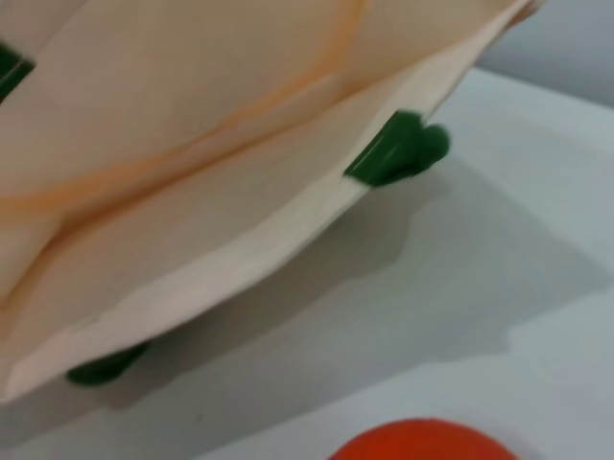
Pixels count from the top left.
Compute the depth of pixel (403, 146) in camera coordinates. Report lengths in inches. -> 11.2 in
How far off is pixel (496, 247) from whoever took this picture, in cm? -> 35.8 cm
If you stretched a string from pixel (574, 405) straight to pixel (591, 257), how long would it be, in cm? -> 10.6 cm
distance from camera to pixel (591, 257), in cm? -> 33.5 cm
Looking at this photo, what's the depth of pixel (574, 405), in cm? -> 26.1 cm
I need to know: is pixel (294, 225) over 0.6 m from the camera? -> no
